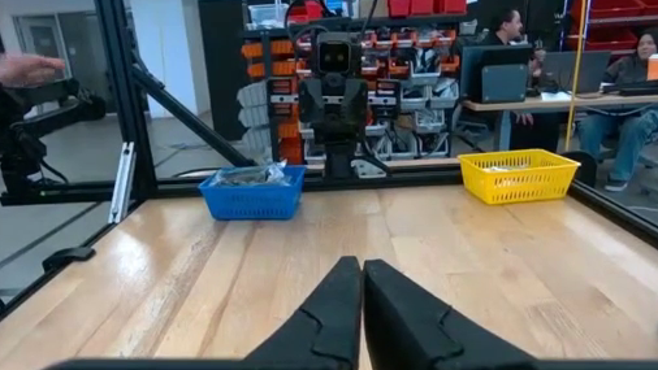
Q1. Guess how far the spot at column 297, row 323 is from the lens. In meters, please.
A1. 0.069

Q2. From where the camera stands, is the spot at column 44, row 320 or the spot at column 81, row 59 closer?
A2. spot at column 44, row 320

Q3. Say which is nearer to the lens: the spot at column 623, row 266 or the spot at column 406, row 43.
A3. spot at column 623, row 266

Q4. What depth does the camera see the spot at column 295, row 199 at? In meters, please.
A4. 0.661

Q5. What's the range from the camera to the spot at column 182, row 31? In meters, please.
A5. 4.010

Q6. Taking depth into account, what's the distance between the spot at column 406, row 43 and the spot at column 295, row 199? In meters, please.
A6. 1.639

